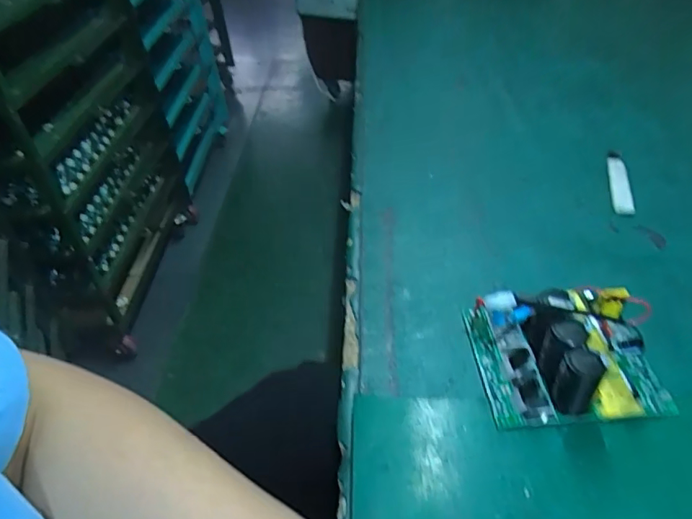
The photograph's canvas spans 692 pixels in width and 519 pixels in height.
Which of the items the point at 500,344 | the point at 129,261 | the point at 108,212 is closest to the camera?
the point at 500,344

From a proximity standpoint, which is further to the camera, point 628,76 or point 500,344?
point 628,76

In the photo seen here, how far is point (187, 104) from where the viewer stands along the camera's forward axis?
191.1 centimetres

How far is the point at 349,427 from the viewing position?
394 mm

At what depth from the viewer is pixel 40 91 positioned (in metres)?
1.199

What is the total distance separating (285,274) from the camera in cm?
167.1

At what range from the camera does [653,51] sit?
1.007m

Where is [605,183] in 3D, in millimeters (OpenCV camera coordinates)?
(322, -94, 626)

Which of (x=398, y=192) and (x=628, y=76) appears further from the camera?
(x=628, y=76)

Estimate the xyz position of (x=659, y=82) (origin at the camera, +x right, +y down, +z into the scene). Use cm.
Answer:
(56.3, -31.7, 90.6)

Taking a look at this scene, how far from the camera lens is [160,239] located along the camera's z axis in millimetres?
1663

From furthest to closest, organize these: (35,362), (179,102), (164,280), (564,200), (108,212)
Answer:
(179,102) → (164,280) → (108,212) → (564,200) → (35,362)

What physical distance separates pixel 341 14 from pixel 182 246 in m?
1.156

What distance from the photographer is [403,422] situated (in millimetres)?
393

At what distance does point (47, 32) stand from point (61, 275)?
574 mm

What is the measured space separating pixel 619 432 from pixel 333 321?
3.728 feet

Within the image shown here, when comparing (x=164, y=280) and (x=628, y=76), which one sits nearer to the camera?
(x=628, y=76)

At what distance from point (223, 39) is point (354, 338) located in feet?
8.396

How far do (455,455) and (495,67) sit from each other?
1061 millimetres

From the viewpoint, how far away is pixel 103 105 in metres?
1.317

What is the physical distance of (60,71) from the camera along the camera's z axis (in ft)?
3.908

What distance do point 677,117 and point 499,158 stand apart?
33.9 centimetres

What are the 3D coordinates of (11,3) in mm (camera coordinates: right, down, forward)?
(-696, -534, 1052)
